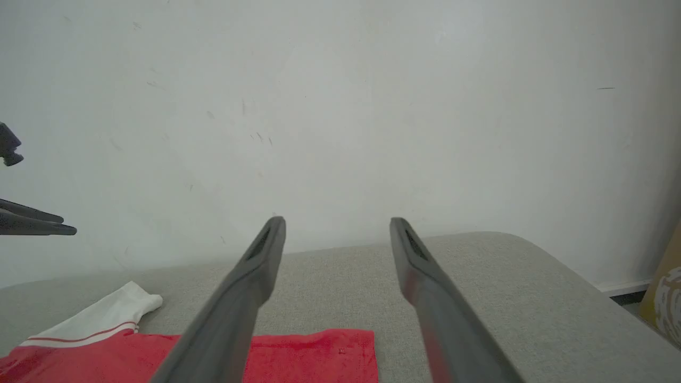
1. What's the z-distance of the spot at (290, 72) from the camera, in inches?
17.6in
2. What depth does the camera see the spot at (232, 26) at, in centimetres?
42.0cm
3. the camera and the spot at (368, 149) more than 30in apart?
no
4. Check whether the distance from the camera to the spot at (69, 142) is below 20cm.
no
